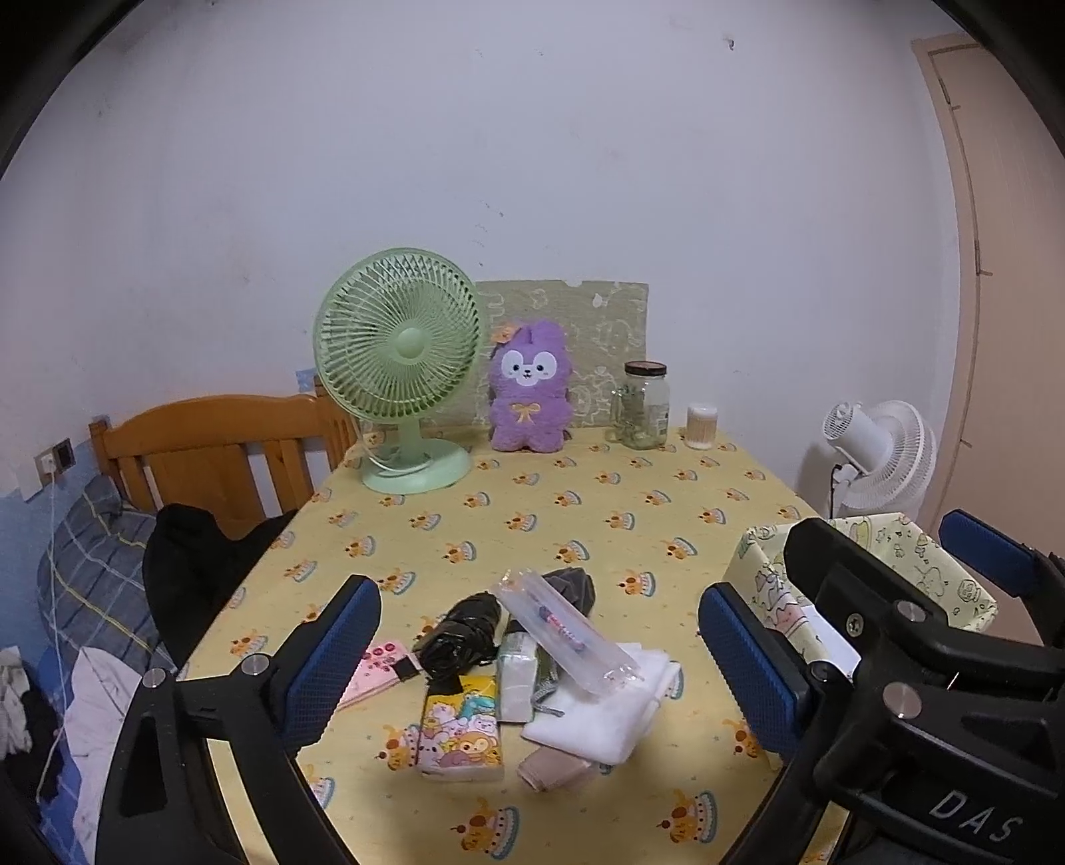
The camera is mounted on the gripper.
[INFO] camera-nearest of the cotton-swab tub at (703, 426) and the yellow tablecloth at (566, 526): yellow tablecloth
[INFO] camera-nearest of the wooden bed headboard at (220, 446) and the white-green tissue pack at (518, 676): white-green tissue pack
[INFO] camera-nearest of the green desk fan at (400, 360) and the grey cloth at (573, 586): grey cloth
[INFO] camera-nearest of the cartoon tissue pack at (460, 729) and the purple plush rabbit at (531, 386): cartoon tissue pack
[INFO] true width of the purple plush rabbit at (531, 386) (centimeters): 13.2
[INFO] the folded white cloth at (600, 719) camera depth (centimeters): 20.1
